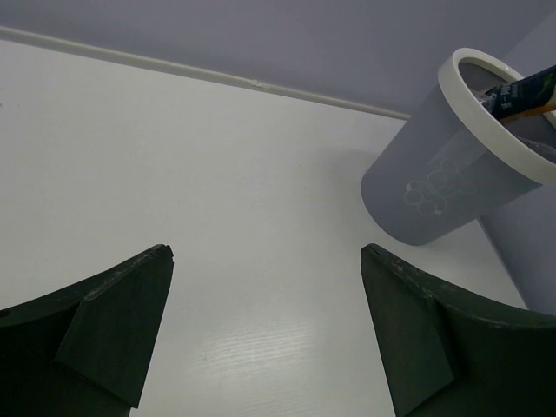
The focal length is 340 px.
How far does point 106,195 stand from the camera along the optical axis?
0.460m

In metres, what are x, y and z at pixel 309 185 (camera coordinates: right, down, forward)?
(0.053, -0.051, 0.624)

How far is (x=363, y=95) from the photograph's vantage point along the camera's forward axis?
84.7 cm

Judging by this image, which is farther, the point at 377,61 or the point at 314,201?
the point at 377,61

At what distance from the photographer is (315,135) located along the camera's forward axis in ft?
2.317

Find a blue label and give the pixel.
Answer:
[521, 94]

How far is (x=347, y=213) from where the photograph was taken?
24.69 inches

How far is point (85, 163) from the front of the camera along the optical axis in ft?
1.545

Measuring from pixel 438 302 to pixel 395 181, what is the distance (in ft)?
1.746

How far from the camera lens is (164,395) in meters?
0.369

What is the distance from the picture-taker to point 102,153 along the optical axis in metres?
0.490

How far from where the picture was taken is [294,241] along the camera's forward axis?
545 millimetres

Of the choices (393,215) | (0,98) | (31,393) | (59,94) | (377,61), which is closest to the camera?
(31,393)

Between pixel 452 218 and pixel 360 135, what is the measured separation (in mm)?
301

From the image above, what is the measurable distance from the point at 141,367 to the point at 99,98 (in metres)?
0.539

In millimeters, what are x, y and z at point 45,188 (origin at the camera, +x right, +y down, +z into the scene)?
(-302, -33, 432)

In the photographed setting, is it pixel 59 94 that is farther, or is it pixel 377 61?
pixel 377 61

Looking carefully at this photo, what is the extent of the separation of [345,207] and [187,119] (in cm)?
32.4
